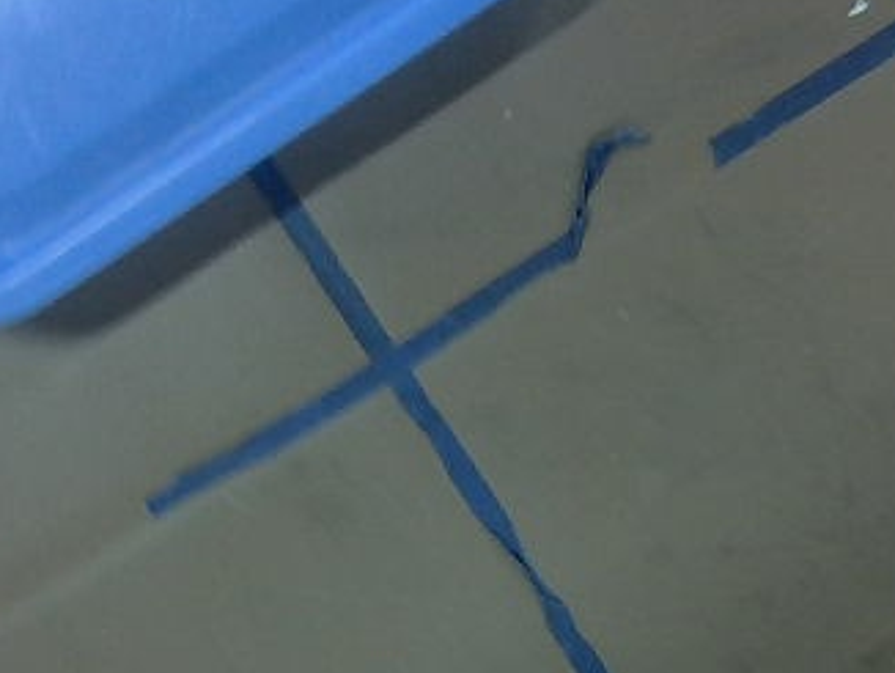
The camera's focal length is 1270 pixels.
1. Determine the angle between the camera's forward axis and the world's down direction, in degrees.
3
